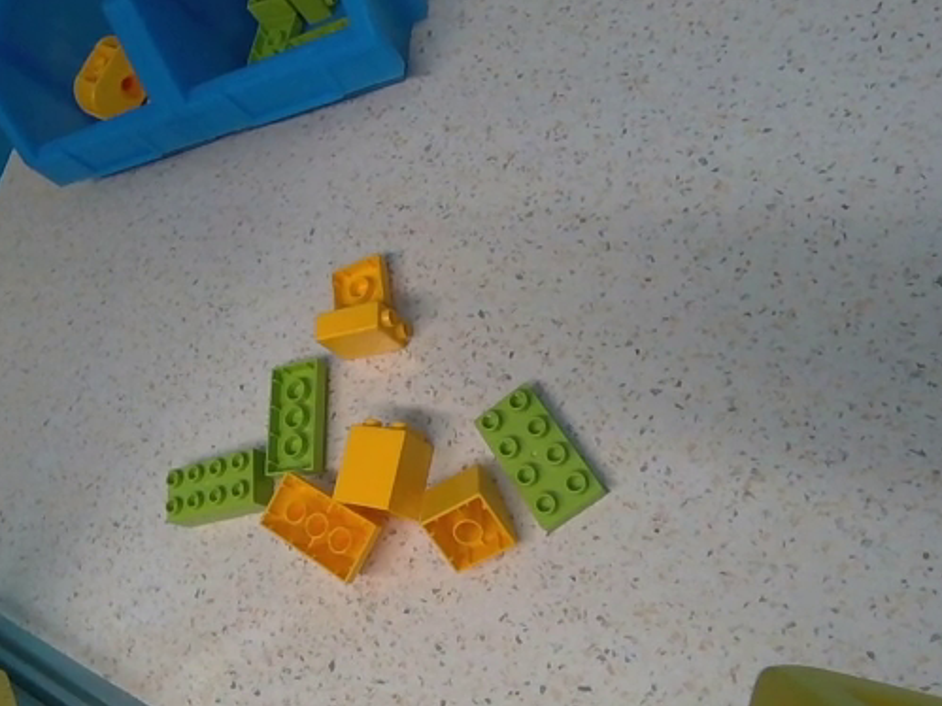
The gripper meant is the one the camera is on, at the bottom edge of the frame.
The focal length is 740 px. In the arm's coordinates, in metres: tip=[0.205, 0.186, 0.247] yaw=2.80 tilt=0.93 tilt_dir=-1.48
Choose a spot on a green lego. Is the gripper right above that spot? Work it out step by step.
Green lego: at (540, 459)
Where the gripper would land: (680, 703)
Gap right in the picture ≈ -0.043 m
Gap up in the picture ≈ 0.104 m
Picture right, in the arm's axes = (cos(yaw), sin(yaw)) = (cos(2.80), sin(2.80)) = (-0.942, 0.335)
Picture up, in the arm's axes = (-sin(yaw), cos(yaw)) = (-0.335, -0.942)
Move = gap right × picture right + gap up × picture up = -0.043 × (-0.942, 0.335) + 0.104 × (-0.335, -0.942) = (0.006, -0.112) m
New position = tip + move = (0.205, 0.186) + (0.006, -0.112) = (0.211, 0.074) m
Distance to move = √(0.006² + (-0.112)²) = 0.112 m
Lined up (within 0.02 m)? 0.112 ≥ 0.02, so no
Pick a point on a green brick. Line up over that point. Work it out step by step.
Green brick: at (297, 384)
Where the gripper would land: (680, 703)
Gap right in the picture ≈ -0.177 m
Gap up in the picture ≈ 0.170 m
Picture right, in the arm's axes = (cos(yaw), sin(yaw)) = (cos(2.80), sin(2.80)) = (-0.942, 0.335)
Picture up, in the arm's axes = (-sin(yaw), cos(yaw)) = (-0.335, -0.942)
Move = gap right × picture right + gap up × picture up = -0.177 × (-0.942, 0.335) + 0.170 × (-0.335, -0.942) = (0.110, -0.219) m
New position = tip + move = (0.205, 0.186) + (0.110, -0.219) = (0.315, -0.033) m
Distance to move = √(0.110² + (-0.219)²) = 0.245 m
Lined up before the move (within 0.02 m)? 0.245 ≥ 0.02, so no
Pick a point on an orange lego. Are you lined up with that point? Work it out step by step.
Orange lego: at (335, 535)
Where the gripper would land: (680, 703)
Gap right in the picture ≈ -0.146 m
Gap up in the picture ≈ 0.080 m
Picture right, in the arm's axes = (cos(yaw), sin(yaw)) = (cos(2.80), sin(2.80)) = (-0.942, 0.335)
Picture up, in the arm's axes = (-sin(yaw), cos(yaw)) = (-0.335, -0.942)
Move = gap right × picture right + gap up × picture up = -0.146 × (-0.942, 0.335) + 0.080 × (-0.335, -0.942) = (0.111, -0.124) m
New position = tip + move = (0.205, 0.186) + (0.111, -0.124) = (0.316, 0.062) m
Distance to move = √(0.111² + (-0.124)²) = 0.166 m
Lined up (within 0.02 m)? 0.166 ≥ 0.02, so no
